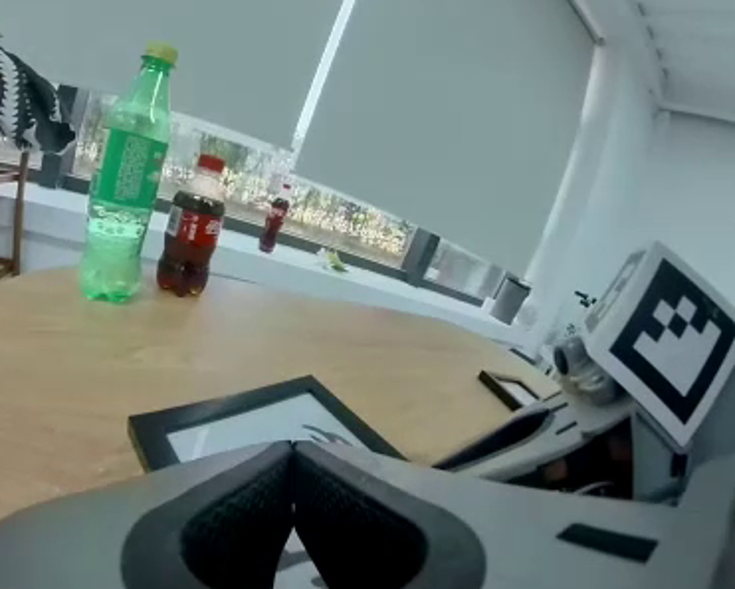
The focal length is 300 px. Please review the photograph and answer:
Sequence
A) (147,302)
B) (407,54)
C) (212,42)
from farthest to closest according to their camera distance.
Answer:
(407,54) > (212,42) > (147,302)

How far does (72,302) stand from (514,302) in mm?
2373

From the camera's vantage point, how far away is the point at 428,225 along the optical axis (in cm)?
163.8

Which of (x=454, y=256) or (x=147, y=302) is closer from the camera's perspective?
(x=147, y=302)

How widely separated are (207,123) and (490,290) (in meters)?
2.22

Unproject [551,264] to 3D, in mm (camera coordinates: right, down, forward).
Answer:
(1453, -227, 2296)

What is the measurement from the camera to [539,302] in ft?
7.63

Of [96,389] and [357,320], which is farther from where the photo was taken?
[357,320]

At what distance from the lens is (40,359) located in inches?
4.83

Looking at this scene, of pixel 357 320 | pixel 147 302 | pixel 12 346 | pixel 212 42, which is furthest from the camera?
pixel 212 42

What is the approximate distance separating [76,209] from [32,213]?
0.14 meters

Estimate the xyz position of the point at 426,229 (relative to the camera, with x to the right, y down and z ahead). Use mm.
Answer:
(327, -351, 1643)

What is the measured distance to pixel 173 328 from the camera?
0.786 ft

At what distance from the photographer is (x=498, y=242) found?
2012 mm

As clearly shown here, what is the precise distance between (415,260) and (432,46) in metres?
1.14

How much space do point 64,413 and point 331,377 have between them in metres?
0.23

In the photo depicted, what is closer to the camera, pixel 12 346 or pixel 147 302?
pixel 12 346

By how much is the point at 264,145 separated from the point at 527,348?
7.950 ft

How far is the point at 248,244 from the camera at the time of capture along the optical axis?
1089 mm

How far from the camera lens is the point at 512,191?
74.57 inches

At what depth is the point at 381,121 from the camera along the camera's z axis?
1.27 m

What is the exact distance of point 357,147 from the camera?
1261 mm

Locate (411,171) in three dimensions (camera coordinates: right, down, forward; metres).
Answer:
(0.229, -0.599, 1.449)
